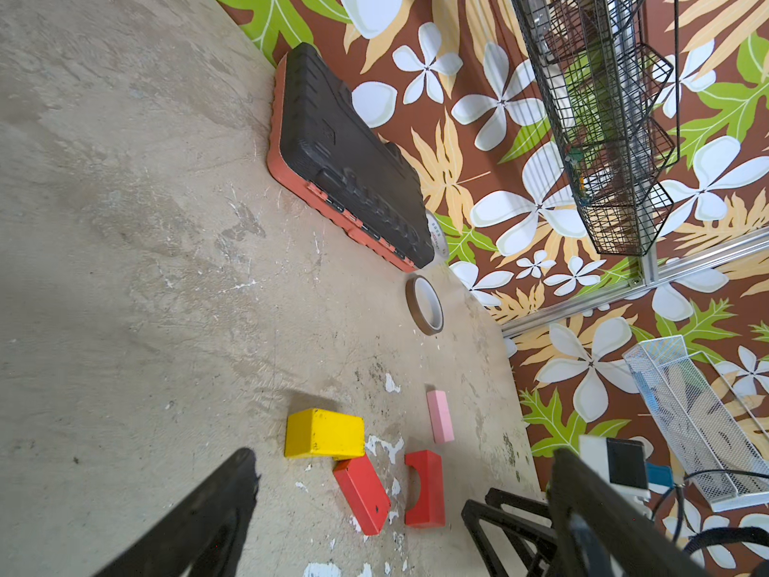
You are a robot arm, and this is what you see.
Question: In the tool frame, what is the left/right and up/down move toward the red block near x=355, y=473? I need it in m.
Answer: Left: 0.04 meters, down: 0.16 meters.

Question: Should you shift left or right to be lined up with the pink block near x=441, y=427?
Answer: Right.

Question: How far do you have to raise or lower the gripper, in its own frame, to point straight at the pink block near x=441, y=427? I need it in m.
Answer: Down: 0.25 meters.

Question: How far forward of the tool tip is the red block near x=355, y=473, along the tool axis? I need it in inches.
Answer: 4 inches.

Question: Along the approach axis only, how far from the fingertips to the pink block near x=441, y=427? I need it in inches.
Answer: 9 inches.

